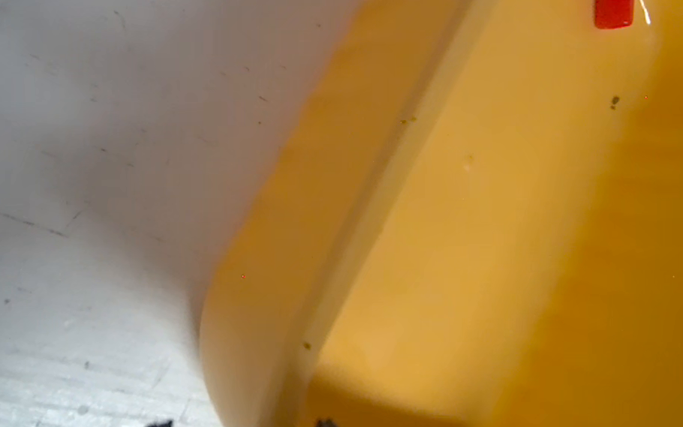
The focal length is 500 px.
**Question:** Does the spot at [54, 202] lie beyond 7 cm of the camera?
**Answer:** yep

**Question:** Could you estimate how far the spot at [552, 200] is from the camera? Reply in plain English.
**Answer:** The spot at [552, 200] lies at roughly 22.7 cm from the camera.

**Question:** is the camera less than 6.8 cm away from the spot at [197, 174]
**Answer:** nope

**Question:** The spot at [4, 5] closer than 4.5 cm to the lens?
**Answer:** nope

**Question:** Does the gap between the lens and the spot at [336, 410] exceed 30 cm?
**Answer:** nope

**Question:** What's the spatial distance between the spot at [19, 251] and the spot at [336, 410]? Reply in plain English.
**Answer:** A straight line from the spot at [19, 251] to the spot at [336, 410] would be 11.2 cm long.

